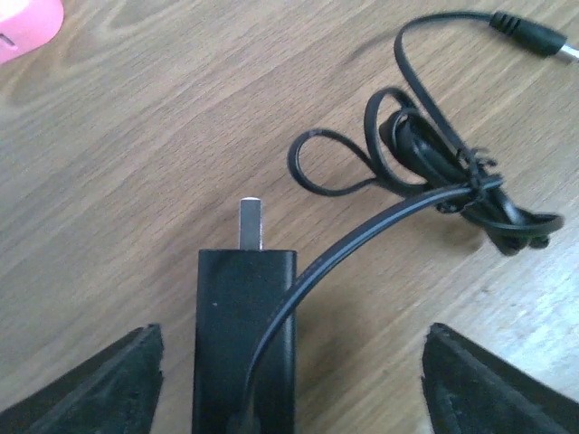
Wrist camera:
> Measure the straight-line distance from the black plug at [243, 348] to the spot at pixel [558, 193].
about 4.8 inches
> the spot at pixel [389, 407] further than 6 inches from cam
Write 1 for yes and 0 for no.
0
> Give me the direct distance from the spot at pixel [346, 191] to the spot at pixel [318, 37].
about 2.5 inches
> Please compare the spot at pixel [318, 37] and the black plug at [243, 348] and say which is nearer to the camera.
the black plug at [243, 348]
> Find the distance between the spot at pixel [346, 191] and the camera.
about 5.0 inches
